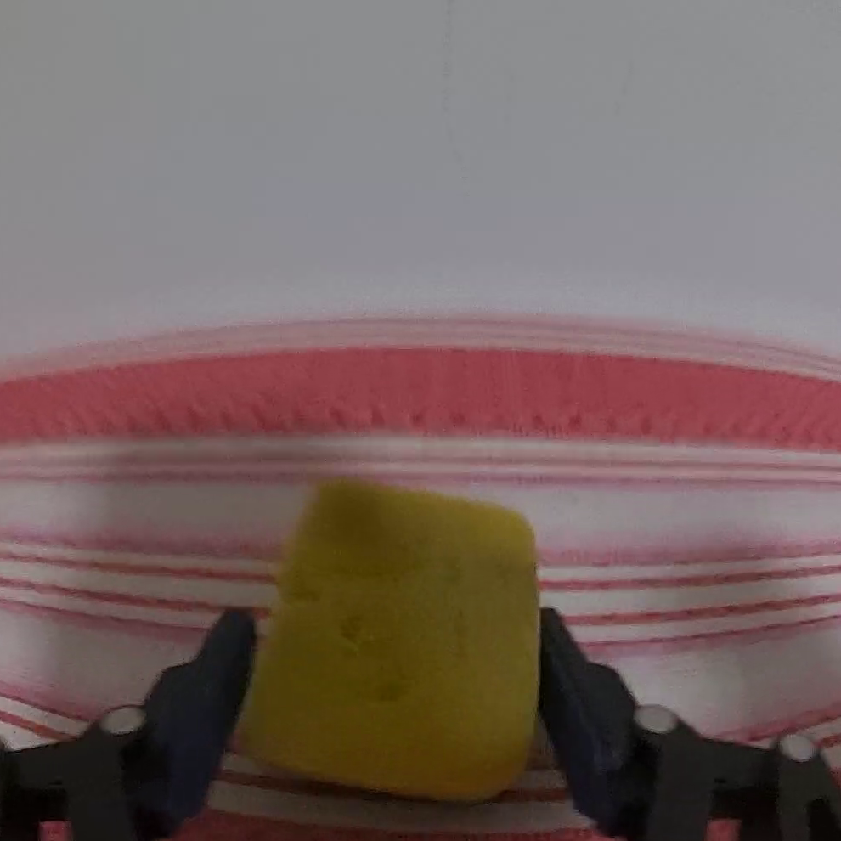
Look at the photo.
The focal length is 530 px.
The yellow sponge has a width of 4.9 cm.
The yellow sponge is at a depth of 8.6 cm.
